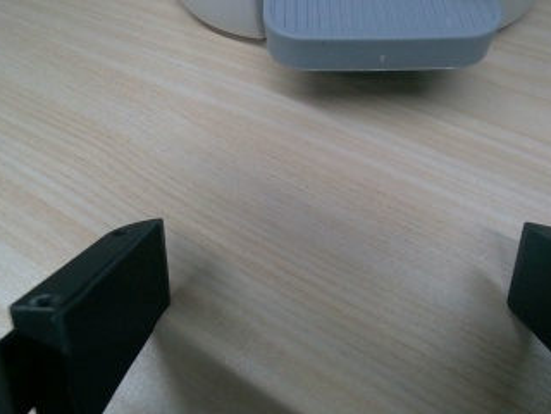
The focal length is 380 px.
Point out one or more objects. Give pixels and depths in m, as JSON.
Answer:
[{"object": "pedal", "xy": [379, 31], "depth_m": 0.098}]

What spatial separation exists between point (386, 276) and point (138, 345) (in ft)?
0.208

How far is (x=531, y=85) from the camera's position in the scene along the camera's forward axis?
130 mm

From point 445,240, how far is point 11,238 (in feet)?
0.412

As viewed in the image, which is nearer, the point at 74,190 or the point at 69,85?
the point at 74,190

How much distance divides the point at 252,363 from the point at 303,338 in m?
0.014

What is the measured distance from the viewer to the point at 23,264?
10.9 cm

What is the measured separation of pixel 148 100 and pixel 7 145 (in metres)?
0.047

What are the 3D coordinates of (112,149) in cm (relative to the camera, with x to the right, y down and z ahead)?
(-5.3, -1.9, 12.6)

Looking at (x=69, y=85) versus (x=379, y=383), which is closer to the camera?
(x=379, y=383)

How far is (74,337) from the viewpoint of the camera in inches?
2.08

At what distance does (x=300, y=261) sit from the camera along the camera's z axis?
0.343 feet

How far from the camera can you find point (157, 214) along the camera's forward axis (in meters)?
0.114

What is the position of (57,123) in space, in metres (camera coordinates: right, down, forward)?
(-0.074, -0.029, 0.133)

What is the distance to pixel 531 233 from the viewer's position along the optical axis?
75mm

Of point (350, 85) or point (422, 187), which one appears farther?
point (350, 85)

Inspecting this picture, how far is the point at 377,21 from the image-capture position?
0.100 meters

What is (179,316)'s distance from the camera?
0.100 meters
